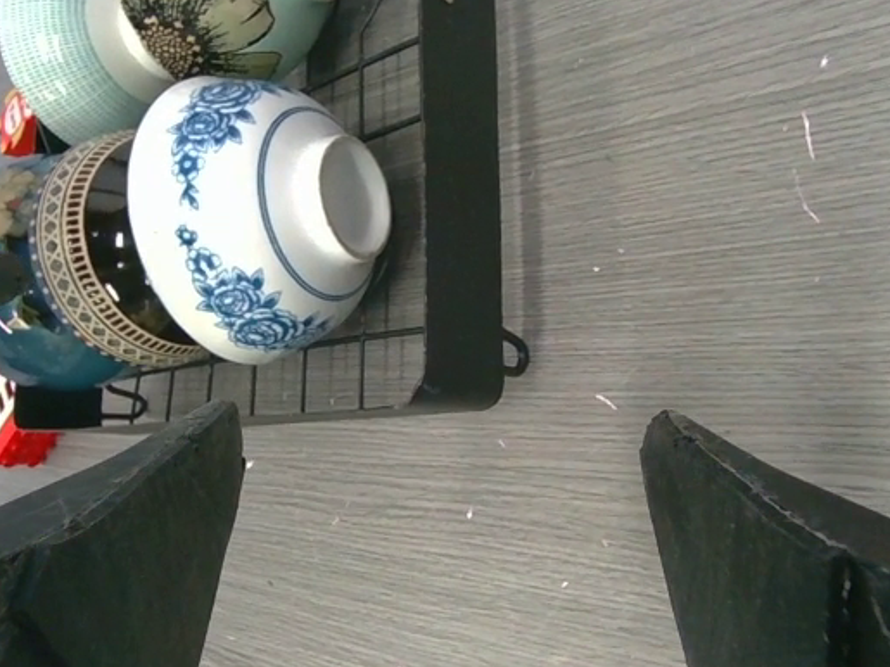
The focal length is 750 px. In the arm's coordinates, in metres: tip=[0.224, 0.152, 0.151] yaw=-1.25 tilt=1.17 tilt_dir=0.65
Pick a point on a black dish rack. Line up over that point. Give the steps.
Black dish rack: at (401, 63)
Going straight down, the gripper lands at: (692, 447)
Error right in the picture ≈ -0.127 m
Error up in the picture ≈ 0.188 m
Picture right, in the arm's axes = (cos(yaw), sin(yaw)) = (cos(-1.25), sin(-1.25)) = (0.315, -0.949)
Picture up, in the arm's axes = (-sin(yaw), cos(yaw)) = (0.949, 0.315)
Move = error right · picture right + error up · picture up = -0.127 · (0.315, -0.949) + 0.188 · (0.949, 0.315) = (0.138, 0.180) m
New position = tip + move = (0.224, 0.152) + (0.138, 0.180) = (0.362, 0.332) m
Length of the move = √(0.138² + 0.180²) = 0.227 m
Already lined up (within 0.02 m)? 0.227 ≥ 0.02, so no
